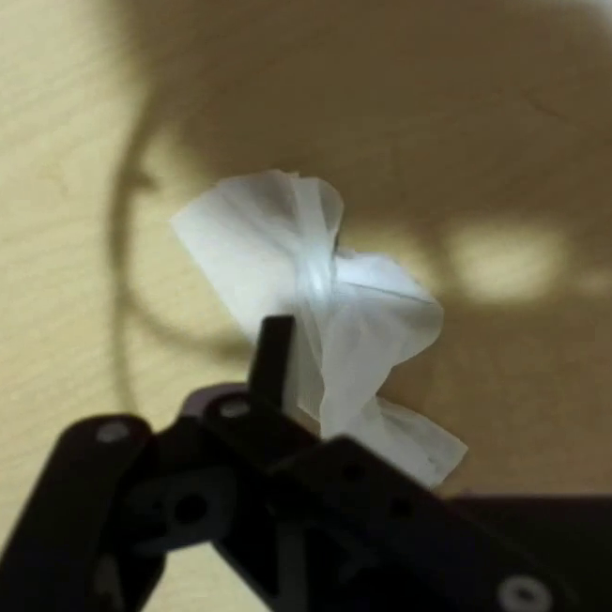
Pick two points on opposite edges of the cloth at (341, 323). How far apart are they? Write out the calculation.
True size ~ 16.1 cm
Edge pixels: (249, 174), (440, 483)
Size in the image = sqrt((440 - 249)**2 + (483 - 174)**2) = 363 px
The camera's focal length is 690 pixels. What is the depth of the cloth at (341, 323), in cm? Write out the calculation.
Distance = focal length * true size / size in the image = 690 * 16.1 / 363 = 30.6 cm
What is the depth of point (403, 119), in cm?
28.5
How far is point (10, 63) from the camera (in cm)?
31.1
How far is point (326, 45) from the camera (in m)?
0.286
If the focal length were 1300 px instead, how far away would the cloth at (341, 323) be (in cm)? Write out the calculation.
Distance = focal length * true size / size in the image = 1300 * 16.1 / 363 = 57.7 cm
